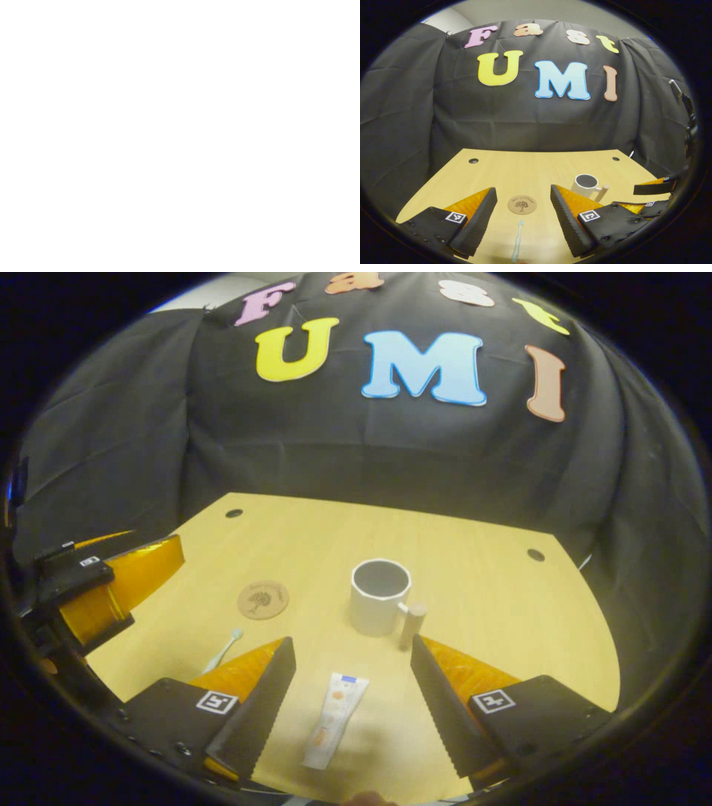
lens-to-spot at x=580, y=118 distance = 75.7 centimeters
deeper of the pale wooden desktop @ x=530, y=168 and the round brown cork coaster @ x=522, y=204 = the pale wooden desktop
depth to the spot at x=577, y=70 = 66.3 centimeters
sensor-to-spot at x=491, y=78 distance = 66.0 centimeters
